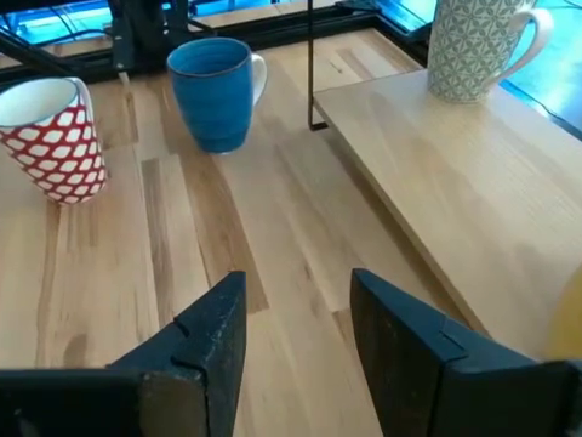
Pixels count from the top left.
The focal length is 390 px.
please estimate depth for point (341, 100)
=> About 43.6 centimetres.
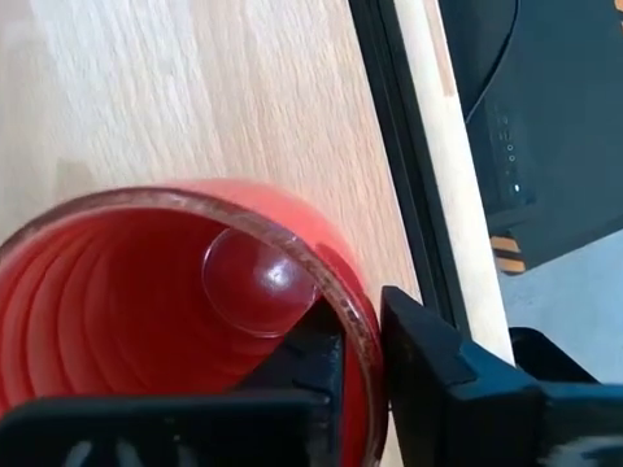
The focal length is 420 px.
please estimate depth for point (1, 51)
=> About 17.8 centimetres.
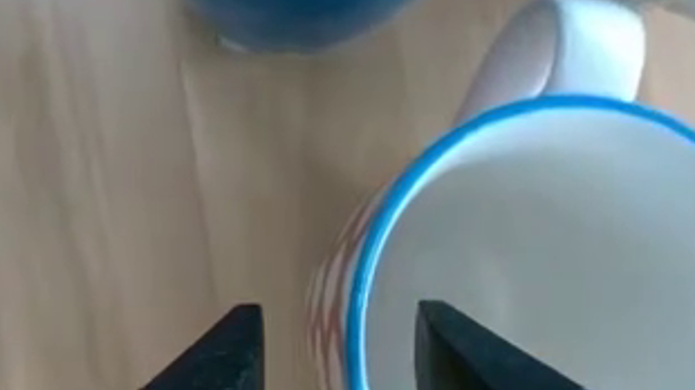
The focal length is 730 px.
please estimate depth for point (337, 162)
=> About 22.8 centimetres.
